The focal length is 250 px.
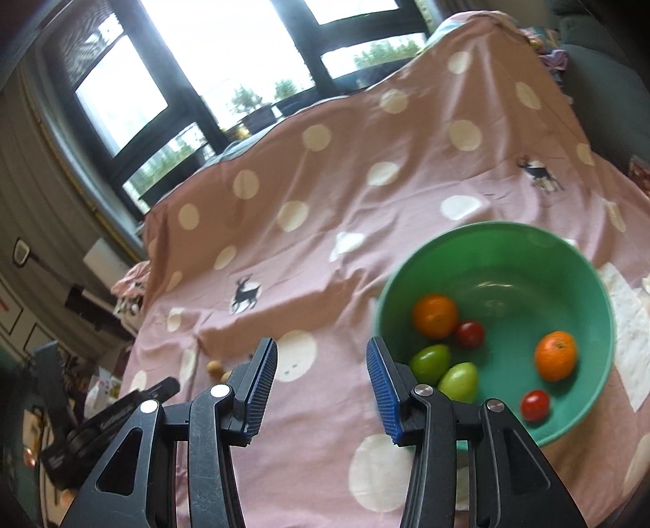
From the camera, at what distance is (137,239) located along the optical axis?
3.301 ft

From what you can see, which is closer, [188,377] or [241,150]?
[188,377]

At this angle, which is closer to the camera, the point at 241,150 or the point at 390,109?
the point at 390,109

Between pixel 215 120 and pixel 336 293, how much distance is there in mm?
1136

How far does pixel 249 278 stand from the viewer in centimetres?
45.4

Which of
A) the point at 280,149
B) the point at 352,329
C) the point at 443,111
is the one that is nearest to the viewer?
the point at 352,329

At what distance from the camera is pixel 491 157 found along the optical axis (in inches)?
13.83

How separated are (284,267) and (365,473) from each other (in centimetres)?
33.8

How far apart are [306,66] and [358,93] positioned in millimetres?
649

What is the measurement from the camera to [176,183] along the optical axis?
3.687 feet

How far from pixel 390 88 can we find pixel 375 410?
60.5 centimetres

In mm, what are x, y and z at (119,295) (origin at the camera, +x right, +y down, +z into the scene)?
(-668, 54, 617)

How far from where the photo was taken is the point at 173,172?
1.078m

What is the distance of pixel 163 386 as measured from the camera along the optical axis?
7.14 inches

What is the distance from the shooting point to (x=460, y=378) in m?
0.167

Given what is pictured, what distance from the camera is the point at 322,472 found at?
0.596 ft

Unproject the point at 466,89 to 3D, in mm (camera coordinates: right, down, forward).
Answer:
(290, -386, 340)

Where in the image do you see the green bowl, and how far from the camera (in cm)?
(528, 252), 18.5 cm
